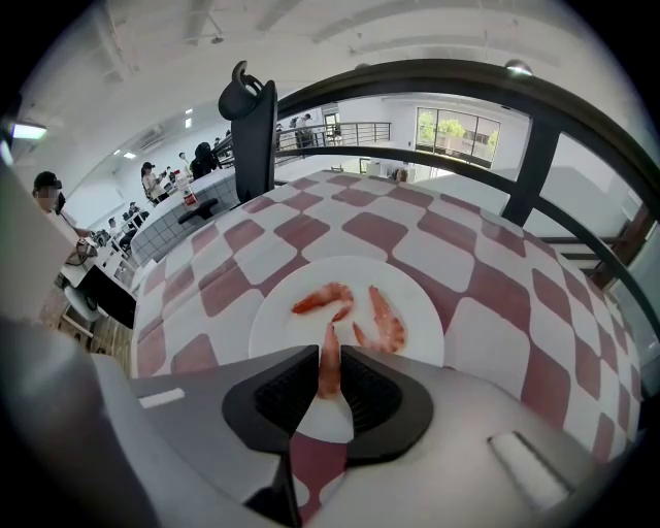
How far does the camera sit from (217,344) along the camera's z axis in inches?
4.82

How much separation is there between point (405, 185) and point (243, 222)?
1.143ft

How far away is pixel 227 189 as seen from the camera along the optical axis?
75.0 centimetres

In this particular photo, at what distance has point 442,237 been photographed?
6.91 inches

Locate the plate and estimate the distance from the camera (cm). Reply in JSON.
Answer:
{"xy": [423, 300], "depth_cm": 11.5}

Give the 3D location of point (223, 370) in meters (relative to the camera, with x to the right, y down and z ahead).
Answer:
(-0.056, 0.053, 0.063)

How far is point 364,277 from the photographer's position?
14.1cm

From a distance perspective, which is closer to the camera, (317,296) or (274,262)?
(317,296)

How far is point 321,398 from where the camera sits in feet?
0.317

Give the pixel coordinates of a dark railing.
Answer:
[536, 156]

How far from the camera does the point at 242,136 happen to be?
462 mm

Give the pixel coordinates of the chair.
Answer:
(253, 125)

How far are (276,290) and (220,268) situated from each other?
12.0 cm

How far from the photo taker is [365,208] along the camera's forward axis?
0.806 feet

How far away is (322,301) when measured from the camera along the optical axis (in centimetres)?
13.4

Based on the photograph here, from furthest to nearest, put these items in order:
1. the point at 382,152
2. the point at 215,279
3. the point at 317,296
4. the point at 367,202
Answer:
1. the point at 382,152
2. the point at 367,202
3. the point at 215,279
4. the point at 317,296

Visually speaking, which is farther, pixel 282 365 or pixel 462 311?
pixel 462 311

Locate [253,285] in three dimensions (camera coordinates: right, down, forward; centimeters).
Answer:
(-8.9, 1.9, 16.7)

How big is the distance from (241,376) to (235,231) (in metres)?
0.267

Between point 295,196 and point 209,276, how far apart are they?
9.45 inches
